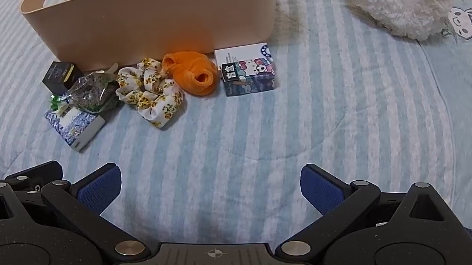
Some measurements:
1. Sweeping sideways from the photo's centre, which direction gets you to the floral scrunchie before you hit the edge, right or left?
Left.
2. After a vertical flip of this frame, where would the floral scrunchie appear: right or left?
Left.
